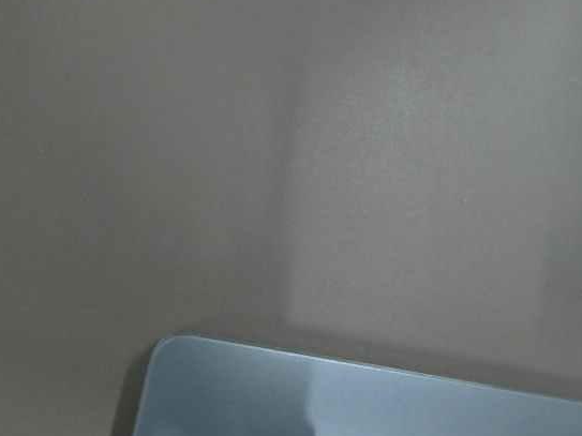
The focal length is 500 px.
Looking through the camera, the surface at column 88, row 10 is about 178 millimetres away.
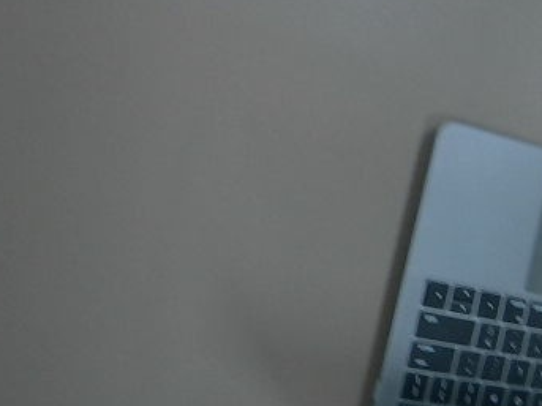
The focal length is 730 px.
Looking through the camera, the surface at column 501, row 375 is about 458 millimetres away.
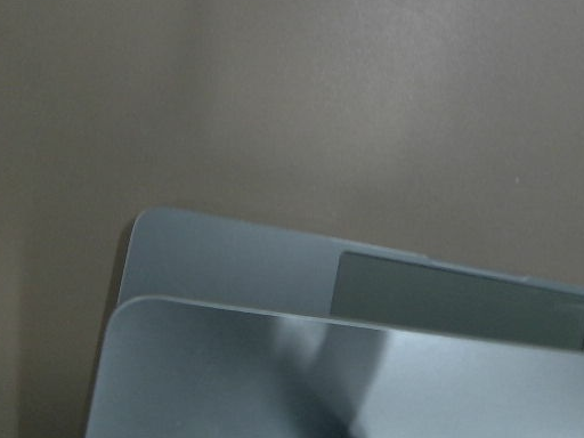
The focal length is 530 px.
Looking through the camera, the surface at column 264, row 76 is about 225 millimetres away.
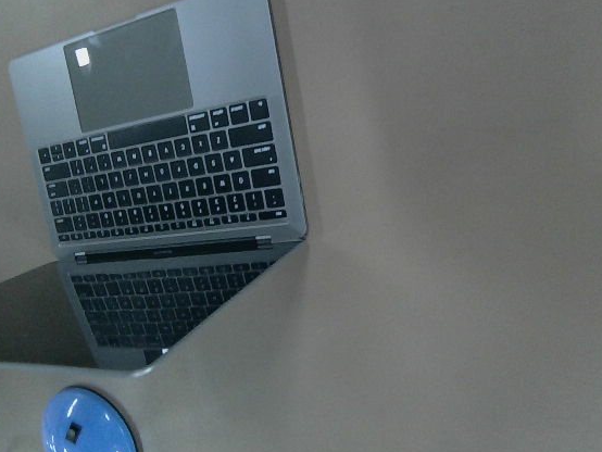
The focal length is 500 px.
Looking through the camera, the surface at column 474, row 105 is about 352 millimetres away.
